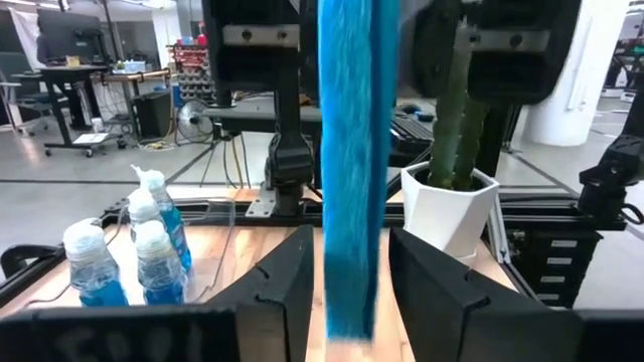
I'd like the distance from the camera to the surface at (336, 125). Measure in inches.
approximately 3.5 inches
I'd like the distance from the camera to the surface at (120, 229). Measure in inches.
approximately 24.0 inches
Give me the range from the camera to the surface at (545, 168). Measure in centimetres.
approximately 305.3 centimetres
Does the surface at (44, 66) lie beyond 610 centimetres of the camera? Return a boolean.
false
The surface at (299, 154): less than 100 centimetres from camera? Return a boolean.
true
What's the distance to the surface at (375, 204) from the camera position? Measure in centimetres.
approximately 9.3 centimetres
